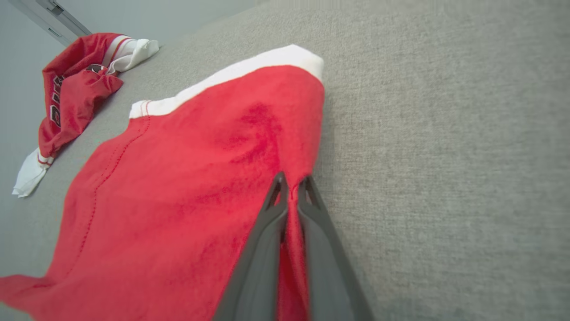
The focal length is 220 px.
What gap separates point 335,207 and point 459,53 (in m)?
0.118

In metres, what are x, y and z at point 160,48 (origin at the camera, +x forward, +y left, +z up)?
(0.362, 0.205, 0.186)

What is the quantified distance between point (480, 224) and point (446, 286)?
29 mm

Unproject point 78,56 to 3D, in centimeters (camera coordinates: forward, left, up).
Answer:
(34.4, 33.6, 16.9)

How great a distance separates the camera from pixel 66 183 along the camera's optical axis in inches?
10.22

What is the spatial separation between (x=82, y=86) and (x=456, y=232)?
430 millimetres

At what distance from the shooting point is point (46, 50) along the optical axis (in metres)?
0.661

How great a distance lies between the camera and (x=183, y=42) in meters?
0.331

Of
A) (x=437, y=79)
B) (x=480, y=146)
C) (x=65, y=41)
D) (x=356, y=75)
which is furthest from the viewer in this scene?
(x=65, y=41)

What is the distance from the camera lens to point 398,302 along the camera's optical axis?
0.087 meters

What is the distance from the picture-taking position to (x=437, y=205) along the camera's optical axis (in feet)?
0.314

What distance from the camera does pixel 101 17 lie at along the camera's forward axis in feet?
2.426

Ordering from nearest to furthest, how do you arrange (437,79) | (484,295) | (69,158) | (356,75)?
(484,295)
(437,79)
(356,75)
(69,158)

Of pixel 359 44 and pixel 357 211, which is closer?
pixel 357 211

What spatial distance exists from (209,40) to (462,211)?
12.57 inches

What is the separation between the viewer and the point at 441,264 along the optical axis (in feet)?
0.284

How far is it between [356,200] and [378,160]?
24 mm

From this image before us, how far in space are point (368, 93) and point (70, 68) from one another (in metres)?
0.465

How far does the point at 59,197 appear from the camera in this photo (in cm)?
25.2

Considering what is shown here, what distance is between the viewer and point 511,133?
0.096 meters

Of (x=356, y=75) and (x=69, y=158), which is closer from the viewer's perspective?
(x=356, y=75)

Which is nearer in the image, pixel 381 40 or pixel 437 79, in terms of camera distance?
pixel 437 79

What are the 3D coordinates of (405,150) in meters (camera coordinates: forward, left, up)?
(0.111, -0.063, 0.004)
